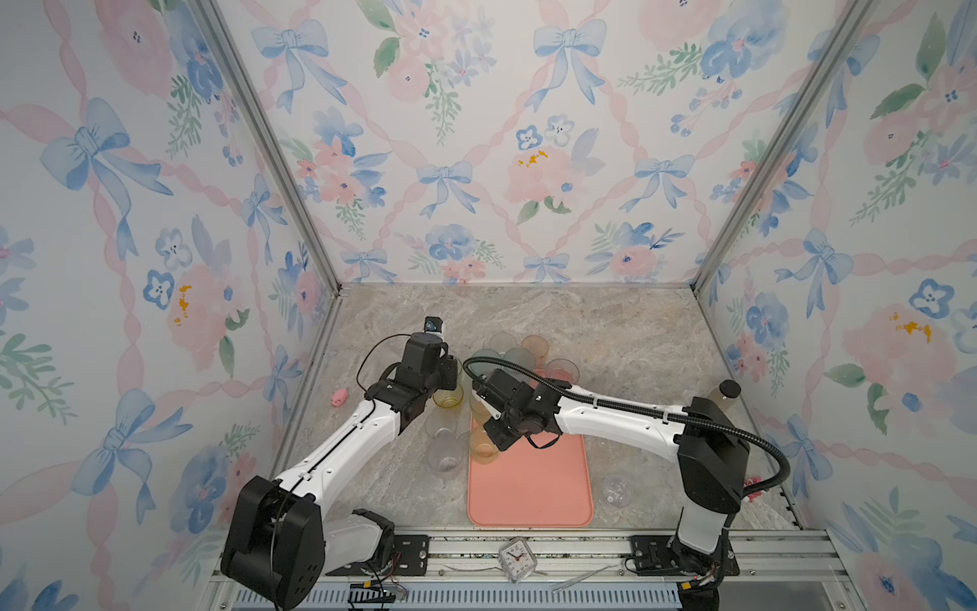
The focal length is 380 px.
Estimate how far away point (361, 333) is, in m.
1.129
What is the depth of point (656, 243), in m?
1.173
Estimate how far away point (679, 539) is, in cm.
64.4
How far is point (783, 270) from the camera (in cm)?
92.0
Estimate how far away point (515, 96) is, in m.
0.860
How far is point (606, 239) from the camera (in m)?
1.162
